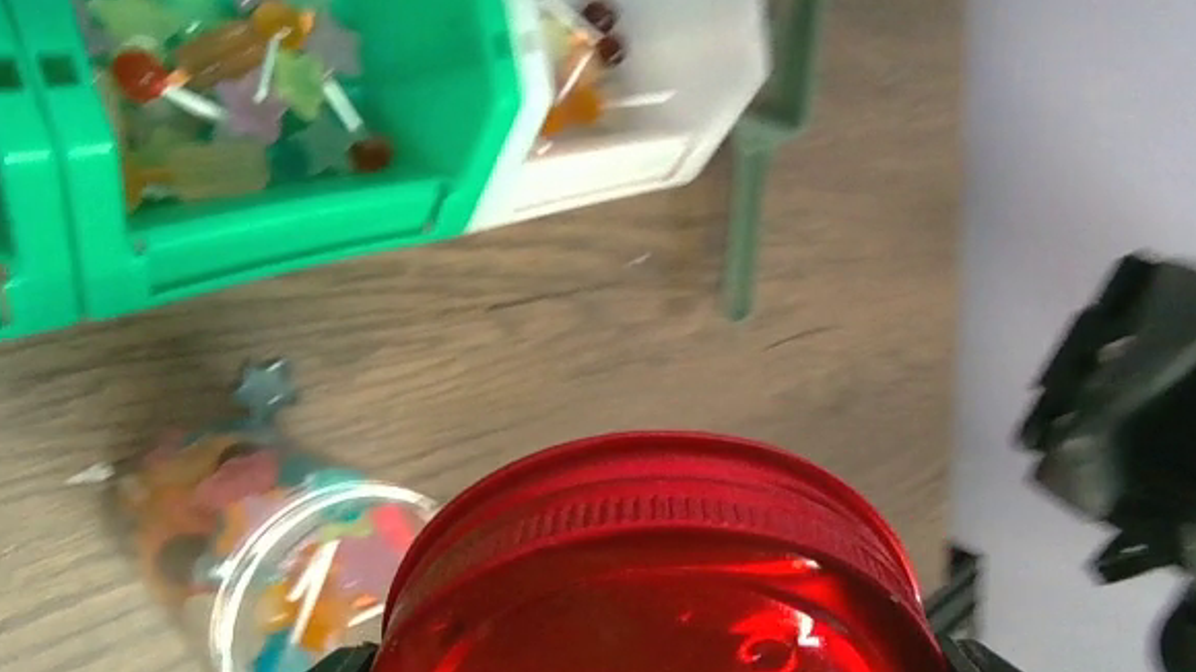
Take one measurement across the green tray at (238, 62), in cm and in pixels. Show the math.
Physical span ≈ 12.0 cm
Edges: (42, 108), (502, 1)
Span in the image = √((502 − 42)² + (108 − 1)²) = 472 px
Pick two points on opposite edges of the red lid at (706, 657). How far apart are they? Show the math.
Physical span ≈ 5.4 cm
Edges: (378, 657), (941, 657)
Span in the image = 941 − 378 = 563 px
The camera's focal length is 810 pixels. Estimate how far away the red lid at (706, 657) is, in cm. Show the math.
Distance = focal length × physical span / span in the image = 810 × 5.4 / 563 = 7.8 cm
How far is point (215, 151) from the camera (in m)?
0.245
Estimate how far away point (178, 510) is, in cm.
21.6
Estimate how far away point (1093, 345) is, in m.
0.223
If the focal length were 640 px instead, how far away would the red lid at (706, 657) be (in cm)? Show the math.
Distance = focal length × physical span / span in the image = 640 × 5.4 / 563 = 6.1 cm
